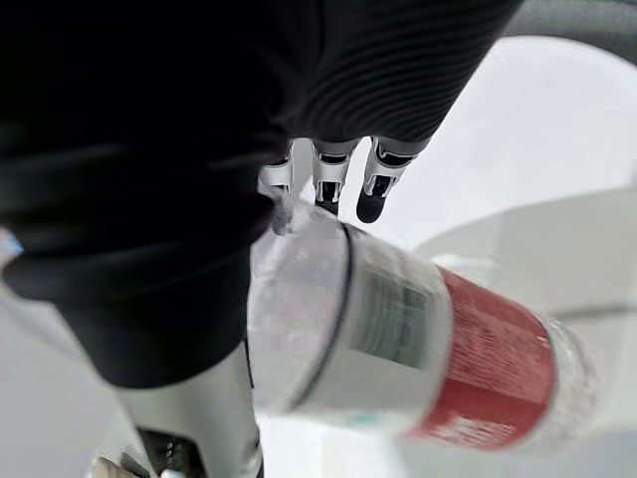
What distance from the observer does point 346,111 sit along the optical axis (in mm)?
72

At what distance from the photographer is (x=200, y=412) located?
66mm

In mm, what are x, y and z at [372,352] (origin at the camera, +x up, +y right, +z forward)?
(-33, 20, 98)

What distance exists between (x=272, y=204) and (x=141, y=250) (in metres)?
0.027

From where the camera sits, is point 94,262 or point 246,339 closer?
point 94,262

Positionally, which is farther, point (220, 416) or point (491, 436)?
point (491, 436)

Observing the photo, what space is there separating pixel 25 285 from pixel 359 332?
8.0 centimetres

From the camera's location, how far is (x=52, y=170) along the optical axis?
0.133 feet

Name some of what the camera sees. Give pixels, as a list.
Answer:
- bottle [398,319]

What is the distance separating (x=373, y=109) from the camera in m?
0.072

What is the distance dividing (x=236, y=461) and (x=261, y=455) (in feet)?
0.036

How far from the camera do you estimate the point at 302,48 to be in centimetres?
4.9

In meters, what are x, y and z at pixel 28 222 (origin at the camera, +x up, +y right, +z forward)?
(0.004, -0.042, 0.045)

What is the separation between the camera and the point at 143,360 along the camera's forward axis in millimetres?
56

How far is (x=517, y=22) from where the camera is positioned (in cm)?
21.6

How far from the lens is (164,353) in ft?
0.185

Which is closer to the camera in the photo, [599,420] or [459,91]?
[459,91]

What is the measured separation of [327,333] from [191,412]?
0.043 meters
